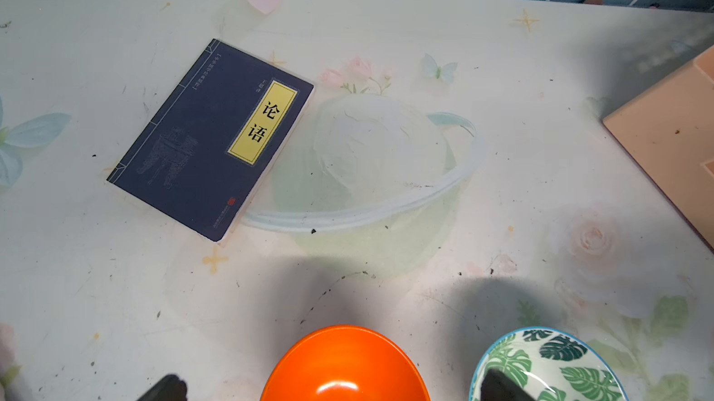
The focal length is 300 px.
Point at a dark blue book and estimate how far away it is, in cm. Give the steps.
Position in the image: (212, 138)
Edges: (162, 212), (259, 59)
Span in the image = sqrt((259 - 162)^2 + (212 - 59)^2) = 181 px
Actual span: about 18.0 cm
Depth = focal length * actual span / span in the image = 300 * 18.0 / 181 = 29.8 cm
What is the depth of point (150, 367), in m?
0.254
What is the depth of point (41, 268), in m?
0.270
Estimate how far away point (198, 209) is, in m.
0.279
